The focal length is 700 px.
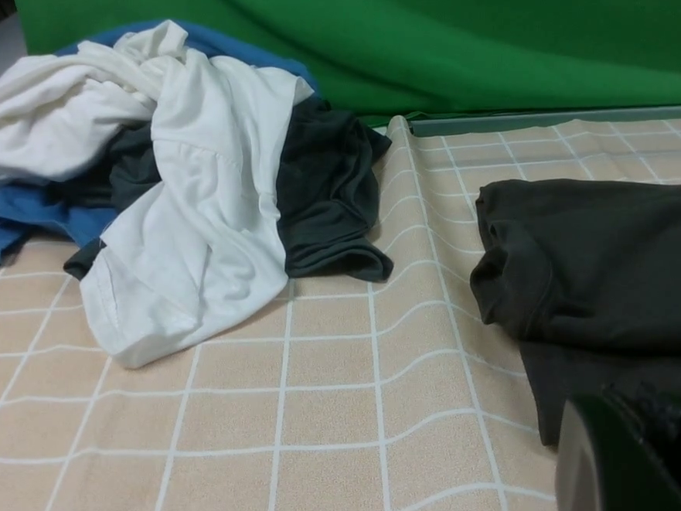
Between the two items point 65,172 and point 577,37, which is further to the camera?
point 577,37

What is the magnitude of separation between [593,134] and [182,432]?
0.426 metres

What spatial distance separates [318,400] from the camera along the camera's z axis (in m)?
0.339

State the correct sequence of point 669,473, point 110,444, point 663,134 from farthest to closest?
1. point 663,134
2. point 110,444
3. point 669,473

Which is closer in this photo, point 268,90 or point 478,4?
point 268,90

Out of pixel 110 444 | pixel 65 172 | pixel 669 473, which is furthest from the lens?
pixel 65 172

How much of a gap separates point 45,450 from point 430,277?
212 millimetres

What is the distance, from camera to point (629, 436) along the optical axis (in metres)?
0.098

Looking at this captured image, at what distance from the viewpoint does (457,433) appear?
0.301 m

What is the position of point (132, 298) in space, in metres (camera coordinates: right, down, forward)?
(-0.117, 0.024, 0.396)

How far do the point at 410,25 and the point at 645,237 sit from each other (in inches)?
12.41

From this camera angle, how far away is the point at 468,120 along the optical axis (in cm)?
62.8

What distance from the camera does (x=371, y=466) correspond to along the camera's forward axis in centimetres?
30.2

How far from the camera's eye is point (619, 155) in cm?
54.8

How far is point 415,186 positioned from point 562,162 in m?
0.137

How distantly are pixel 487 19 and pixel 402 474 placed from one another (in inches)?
17.62

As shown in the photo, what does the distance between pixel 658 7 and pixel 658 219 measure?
297 millimetres

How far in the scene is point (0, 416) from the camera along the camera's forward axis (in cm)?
34.3

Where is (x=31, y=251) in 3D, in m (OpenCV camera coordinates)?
(-0.209, -0.003, 0.477)

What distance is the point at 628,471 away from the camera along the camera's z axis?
0.295 feet

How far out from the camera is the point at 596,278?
36.1cm

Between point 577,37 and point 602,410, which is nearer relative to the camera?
point 602,410

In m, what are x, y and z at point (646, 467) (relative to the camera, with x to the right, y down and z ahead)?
(0.040, 0.028, 0.091)
